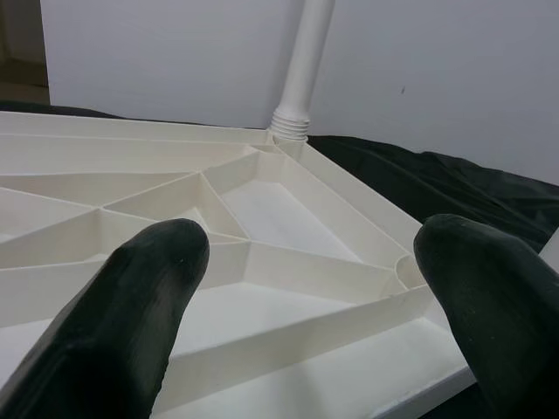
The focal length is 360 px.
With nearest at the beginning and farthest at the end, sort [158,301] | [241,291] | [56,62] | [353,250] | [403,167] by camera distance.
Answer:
[158,301]
[241,291]
[353,250]
[56,62]
[403,167]

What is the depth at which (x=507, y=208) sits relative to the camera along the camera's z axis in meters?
0.526

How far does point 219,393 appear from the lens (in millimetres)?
163

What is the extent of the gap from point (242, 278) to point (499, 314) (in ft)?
0.587

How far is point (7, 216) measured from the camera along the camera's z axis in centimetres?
21.2

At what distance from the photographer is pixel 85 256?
0.694 feet

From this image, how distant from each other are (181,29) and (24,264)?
1.171ft

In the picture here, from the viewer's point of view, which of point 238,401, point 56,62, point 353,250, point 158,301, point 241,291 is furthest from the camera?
point 56,62

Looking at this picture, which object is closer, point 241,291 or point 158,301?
point 158,301

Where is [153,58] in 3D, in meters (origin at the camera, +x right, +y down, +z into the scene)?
(-0.162, -0.186, 0.441)

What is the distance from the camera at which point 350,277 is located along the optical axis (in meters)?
0.230

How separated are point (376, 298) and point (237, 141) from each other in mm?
239

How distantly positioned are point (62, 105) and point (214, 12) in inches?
8.67

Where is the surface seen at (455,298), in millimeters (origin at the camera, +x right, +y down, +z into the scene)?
(41, 22, 85)

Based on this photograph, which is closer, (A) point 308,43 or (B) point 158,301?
(B) point 158,301

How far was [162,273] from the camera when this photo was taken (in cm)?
7.2

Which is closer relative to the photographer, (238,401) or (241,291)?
(238,401)

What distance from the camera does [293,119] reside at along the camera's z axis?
0.436 metres

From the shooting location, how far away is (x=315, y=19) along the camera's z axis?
417mm

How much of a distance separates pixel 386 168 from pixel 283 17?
259 mm

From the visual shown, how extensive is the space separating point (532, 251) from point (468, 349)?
2.8cm

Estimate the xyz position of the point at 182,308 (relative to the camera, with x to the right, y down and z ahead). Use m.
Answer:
(-0.025, 0.025, 0.089)

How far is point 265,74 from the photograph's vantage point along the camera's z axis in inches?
19.47
